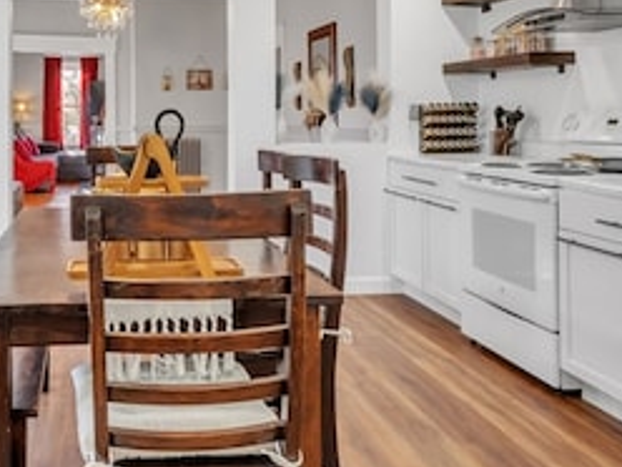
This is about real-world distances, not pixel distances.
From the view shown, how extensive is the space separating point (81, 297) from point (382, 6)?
13.3 feet

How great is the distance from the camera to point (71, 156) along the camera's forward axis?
11.1 meters

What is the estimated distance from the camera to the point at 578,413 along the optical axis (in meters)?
3.49

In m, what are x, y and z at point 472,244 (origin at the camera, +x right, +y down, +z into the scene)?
(0.76, 0.04, 4.19)

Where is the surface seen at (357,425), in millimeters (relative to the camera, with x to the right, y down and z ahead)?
(143, 719, 3162)

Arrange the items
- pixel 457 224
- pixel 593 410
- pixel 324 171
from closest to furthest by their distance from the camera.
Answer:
pixel 324 171, pixel 593 410, pixel 457 224

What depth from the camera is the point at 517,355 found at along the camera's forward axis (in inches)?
151

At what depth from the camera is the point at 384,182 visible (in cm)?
524

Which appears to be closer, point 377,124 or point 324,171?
point 324,171

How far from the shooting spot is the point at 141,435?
1544 millimetres

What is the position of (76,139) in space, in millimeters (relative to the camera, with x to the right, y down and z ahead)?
(-4206, -1674, 13223)

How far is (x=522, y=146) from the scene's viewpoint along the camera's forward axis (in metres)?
4.95

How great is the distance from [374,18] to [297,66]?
2.11 meters

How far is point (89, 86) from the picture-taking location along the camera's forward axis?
12.4m

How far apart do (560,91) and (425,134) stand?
2.65 ft

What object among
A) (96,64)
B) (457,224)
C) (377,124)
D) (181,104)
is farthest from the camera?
(96,64)

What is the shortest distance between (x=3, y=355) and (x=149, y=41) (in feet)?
28.1

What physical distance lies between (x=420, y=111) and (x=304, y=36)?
304 centimetres

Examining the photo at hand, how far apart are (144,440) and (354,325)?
3052mm

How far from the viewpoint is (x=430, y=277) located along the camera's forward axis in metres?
4.76

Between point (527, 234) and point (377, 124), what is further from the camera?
point (377, 124)

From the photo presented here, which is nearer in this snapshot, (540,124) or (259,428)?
(259,428)

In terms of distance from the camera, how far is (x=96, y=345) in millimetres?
1448
